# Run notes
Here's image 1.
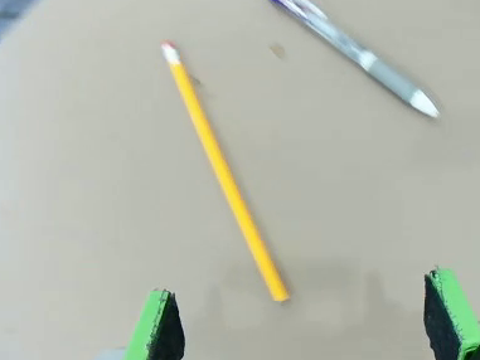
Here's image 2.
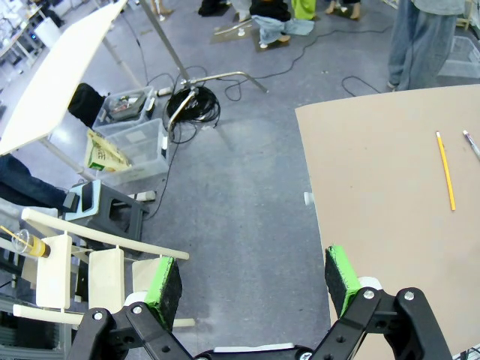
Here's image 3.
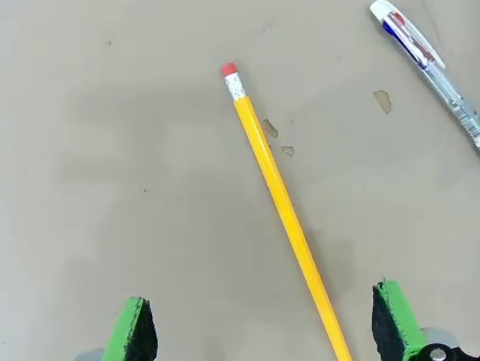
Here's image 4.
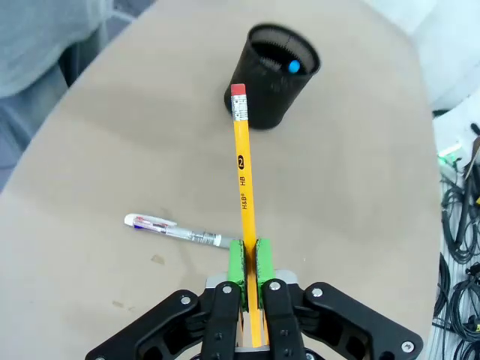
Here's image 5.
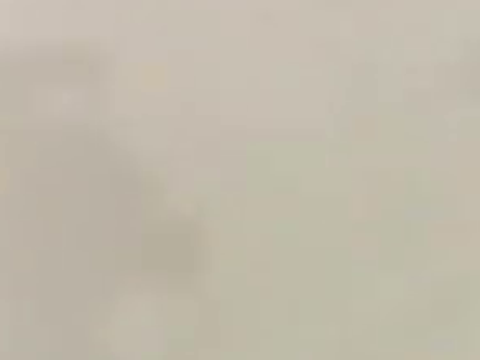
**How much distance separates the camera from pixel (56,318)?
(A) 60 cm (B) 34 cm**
(B) 34 cm

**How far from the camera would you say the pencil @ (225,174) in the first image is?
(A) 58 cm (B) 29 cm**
(B) 29 cm

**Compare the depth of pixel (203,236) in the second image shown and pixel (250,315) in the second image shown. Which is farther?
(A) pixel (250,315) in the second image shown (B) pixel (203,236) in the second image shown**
(B) pixel (203,236) in the second image shown

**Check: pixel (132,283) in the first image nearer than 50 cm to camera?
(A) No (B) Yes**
(B) Yes

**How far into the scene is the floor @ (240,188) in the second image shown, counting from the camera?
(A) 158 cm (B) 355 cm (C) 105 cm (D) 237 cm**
(A) 158 cm

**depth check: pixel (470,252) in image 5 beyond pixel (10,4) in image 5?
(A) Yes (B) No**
(A) Yes

